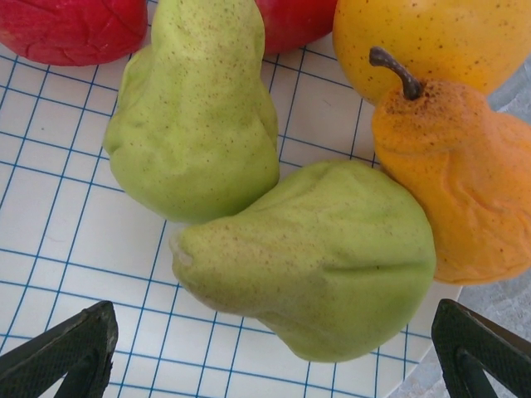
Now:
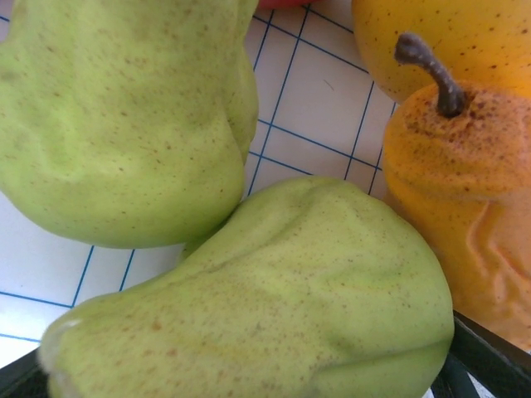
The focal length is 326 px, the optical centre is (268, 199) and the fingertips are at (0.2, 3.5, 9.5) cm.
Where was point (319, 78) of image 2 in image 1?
[318, 98]
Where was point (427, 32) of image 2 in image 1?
[387, 48]
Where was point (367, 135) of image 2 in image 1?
[361, 139]
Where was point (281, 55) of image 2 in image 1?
[288, 84]
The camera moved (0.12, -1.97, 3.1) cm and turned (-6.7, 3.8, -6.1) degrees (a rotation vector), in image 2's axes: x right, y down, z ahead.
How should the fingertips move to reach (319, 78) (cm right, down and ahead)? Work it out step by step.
Same point in image 1: (318, 98)
Lens distortion: small
With the camera's turn undone = (318, 98) rotated by (6.7, -3.8, 6.1) degrees = (311, 61)
Shift in y = 61 - 78 = -17 px
Pixels from centre = 61 - 199 = -138 px
Depth = (focal length * move down - pixels from centre * move ahead) / shift = (326 * (-1.97) - (-138) * 3.1) / (-17) = (-642.22 - (-427.8)) / (-17) = -214.42 / (-17) = 12.6 cm
Right of the camera = (x - centre x) * depth / focal length = (319 - 268) * 12.6 / 326 = 2.0 cm
Down from the camera = (y - centre y) * depth / focal length = (78 - 199) * 12.6 / 326 = -4.7 cm
Offset = (right, down, depth) - fingertips = (2.0, -4.7, 12.6) - (0.2, 3.5, 9.5) = (1.8, -8.2, 3.1) cm
Between the fingers? no
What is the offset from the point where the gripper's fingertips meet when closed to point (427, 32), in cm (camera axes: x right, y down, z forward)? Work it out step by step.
Same point in image 1: (387, 48)
Lens distortion: small
With the camera's turn undone = (387, 48) rotated by (6.7, -3.8, 6.1) degrees = (387, 17)
Shift in x = 387 - 427 = -40 px
Pixels from centre = 387 - 268 = 119 px
Depth = (focal length * move right - pixels from centre * move ahead) / shift = (326 * 0.12 - 119 * 3.1) / (-40) = (39.12 - 368.9) / (-40) = -329.78 / (-40) = 8.2 cm
Right of the camera = (x - centre x) * depth / focal length = (427 - 268) * 8.2 / 326 = 4.0 cm
Down from the camera = (y - centre y) * depth / focal length = (32 - 199) * 8.2 / 326 = -4.2 cm
Offset = (right, down, depth) - fingertips = (4.0, -4.2, 8.2) - (0.2, 3.5, 9.5) = (3.8, -7.7, -1.3) cm
Between the fingers? no
